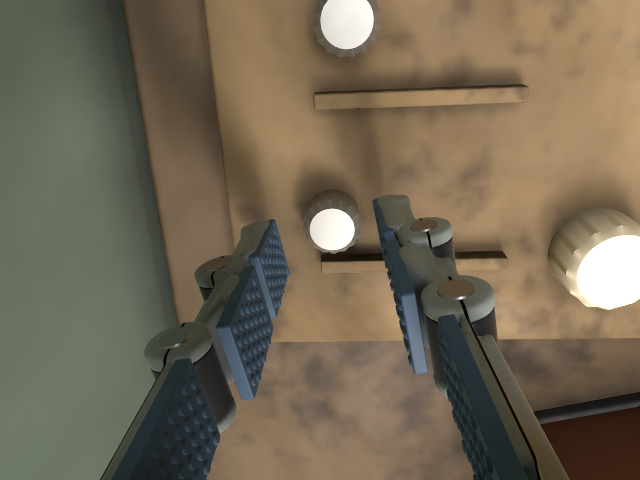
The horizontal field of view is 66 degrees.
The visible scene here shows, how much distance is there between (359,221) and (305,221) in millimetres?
22

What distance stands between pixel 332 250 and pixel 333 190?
0.084 ft

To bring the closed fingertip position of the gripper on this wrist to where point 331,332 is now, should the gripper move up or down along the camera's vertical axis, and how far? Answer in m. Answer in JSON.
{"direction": "down", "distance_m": 0.037}

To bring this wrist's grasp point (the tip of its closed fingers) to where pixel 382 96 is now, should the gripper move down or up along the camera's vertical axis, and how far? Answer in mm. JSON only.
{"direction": "up", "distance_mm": 61}

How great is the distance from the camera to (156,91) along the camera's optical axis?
8.07 inches

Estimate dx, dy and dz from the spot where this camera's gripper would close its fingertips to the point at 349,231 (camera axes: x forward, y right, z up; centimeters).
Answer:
(2.6, 0.9, 1.1)

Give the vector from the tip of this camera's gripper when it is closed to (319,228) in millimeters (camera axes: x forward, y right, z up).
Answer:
(26, -3, 12)

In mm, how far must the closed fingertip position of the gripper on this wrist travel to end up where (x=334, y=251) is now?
32

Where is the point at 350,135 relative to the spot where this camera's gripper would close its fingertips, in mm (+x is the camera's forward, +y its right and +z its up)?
(27, 9, 50)

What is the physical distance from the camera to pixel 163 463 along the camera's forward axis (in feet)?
0.297

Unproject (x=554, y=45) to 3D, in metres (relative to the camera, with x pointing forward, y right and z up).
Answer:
(0.181, 0.087, 0.072)

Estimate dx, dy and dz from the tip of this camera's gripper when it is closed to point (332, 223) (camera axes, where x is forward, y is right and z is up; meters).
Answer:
(0.025, 0.002, 0.014)

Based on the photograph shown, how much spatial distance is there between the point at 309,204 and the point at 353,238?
0.078ft

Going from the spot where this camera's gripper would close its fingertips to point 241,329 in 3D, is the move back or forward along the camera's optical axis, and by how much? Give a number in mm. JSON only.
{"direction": "back", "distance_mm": 43}

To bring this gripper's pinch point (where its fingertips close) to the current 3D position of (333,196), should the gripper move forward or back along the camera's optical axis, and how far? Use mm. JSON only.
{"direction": "forward", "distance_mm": 28}

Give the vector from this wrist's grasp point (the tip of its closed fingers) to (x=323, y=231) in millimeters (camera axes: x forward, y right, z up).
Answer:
(27, -2, 11)

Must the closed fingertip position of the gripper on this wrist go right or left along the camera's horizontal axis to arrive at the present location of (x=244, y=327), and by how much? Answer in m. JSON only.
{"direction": "left", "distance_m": 0.023}

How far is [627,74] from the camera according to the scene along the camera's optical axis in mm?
184

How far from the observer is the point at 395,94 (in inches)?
7.19

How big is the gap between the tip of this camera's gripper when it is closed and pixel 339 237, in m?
0.029
